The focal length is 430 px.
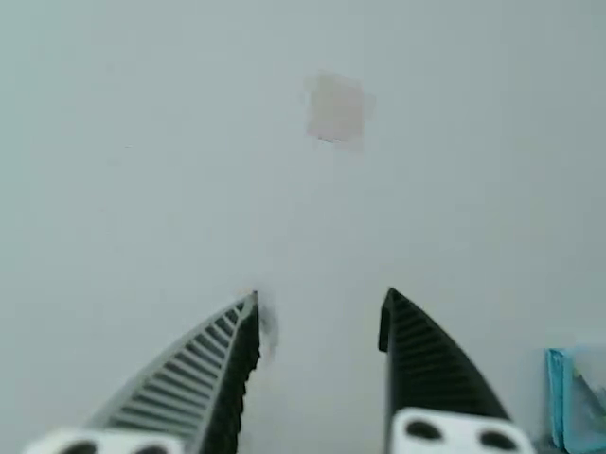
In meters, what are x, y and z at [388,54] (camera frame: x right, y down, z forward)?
(0.075, -0.139, 0.352)

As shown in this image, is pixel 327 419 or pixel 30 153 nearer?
pixel 30 153

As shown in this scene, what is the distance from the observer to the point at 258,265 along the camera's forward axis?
14.44 inches

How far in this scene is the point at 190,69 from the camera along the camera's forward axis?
31.3cm

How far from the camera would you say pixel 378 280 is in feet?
1.328

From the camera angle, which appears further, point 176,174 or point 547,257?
point 547,257

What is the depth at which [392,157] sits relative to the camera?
1.249 ft

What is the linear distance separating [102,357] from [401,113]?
0.317 m

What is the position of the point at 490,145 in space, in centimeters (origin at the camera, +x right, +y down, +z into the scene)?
(17.9, -7.4, 40.0)

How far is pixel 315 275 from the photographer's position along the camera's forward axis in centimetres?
38.6

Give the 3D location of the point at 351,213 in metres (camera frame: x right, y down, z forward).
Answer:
(0.049, -0.010, 0.383)

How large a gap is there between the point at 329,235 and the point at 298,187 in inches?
2.04

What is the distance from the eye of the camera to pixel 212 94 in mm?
322

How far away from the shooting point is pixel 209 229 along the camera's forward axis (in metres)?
0.350

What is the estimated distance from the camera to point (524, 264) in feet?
1.481

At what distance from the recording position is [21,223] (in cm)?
30.5

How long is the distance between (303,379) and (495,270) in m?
0.224

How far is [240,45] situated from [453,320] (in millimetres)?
331

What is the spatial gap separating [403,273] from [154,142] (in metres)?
0.252

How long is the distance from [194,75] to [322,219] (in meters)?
0.156
